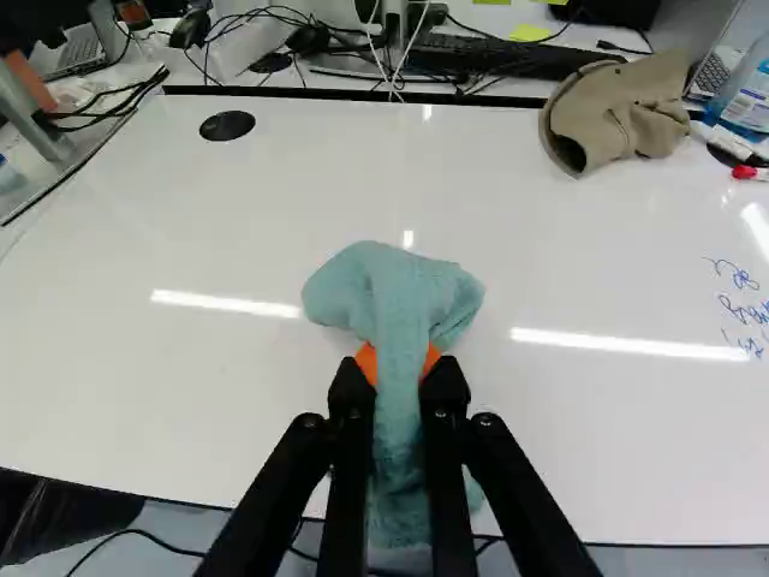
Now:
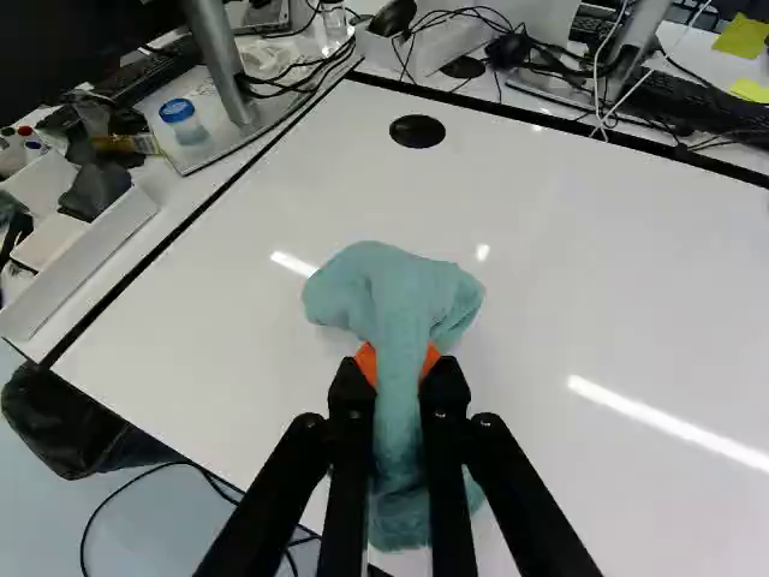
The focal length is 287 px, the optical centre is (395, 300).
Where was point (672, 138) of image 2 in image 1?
[452, 87]
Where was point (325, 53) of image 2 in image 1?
[147, 77]
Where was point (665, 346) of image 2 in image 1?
[443, 250]
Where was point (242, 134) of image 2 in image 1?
[59, 169]
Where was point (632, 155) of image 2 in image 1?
[421, 108]
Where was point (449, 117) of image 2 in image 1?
[257, 107]
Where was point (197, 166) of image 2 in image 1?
[15, 212]
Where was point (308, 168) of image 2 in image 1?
[117, 183]
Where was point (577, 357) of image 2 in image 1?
hidden
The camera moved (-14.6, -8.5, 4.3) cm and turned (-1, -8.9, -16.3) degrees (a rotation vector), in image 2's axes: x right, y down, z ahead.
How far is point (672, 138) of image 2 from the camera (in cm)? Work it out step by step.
Match in image 1: (452, 87)
Lens distortion: too large to triangulate
Depth: about 43.3 cm
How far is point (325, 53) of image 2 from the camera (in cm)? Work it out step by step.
Match in image 1: (147, 77)
Lens distortion: too large to triangulate
Depth: about 65.4 cm
